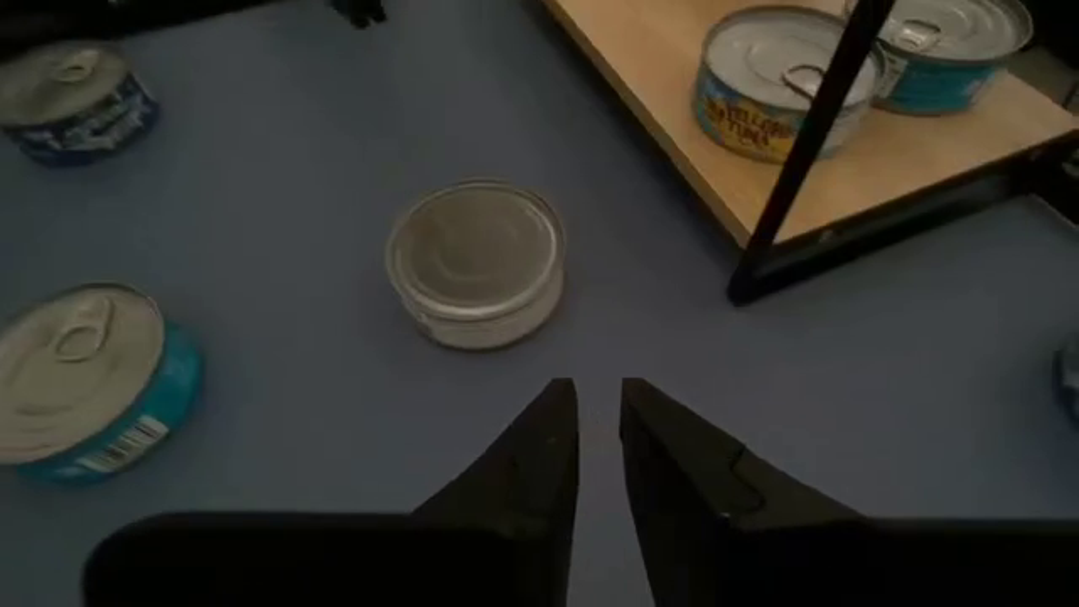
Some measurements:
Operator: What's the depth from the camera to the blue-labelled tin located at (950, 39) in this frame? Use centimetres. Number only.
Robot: 26.8
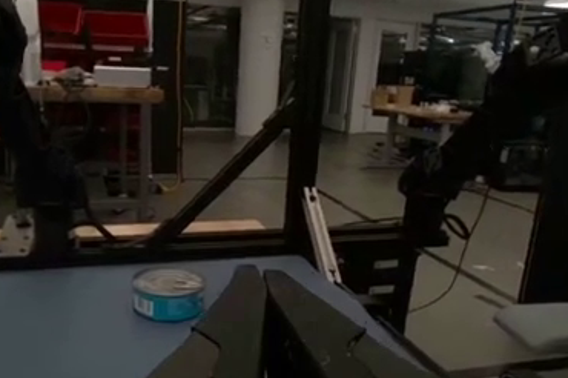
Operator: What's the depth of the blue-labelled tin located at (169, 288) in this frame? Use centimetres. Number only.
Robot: 56.7
